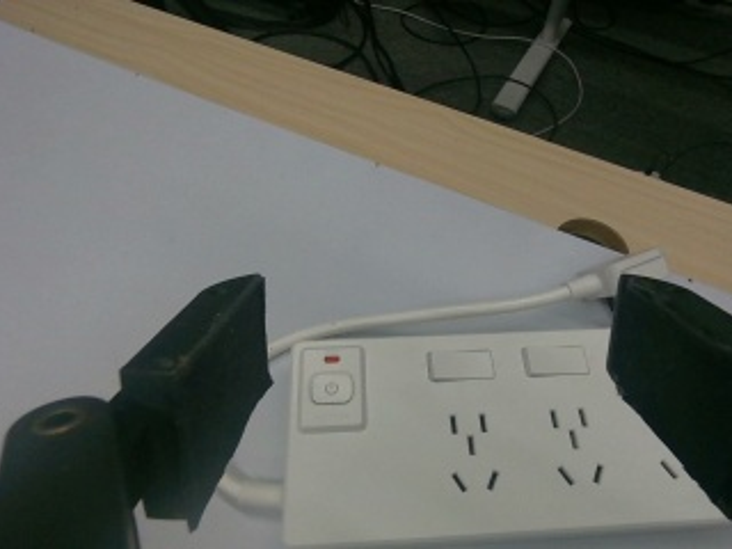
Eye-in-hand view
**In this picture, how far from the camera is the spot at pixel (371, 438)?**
It's roughly 20.7 centimeters from the lens.

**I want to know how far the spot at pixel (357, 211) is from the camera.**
The depth is 30.5 centimeters.

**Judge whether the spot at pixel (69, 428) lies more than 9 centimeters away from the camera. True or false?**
False.

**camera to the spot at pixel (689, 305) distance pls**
7.8 centimeters.

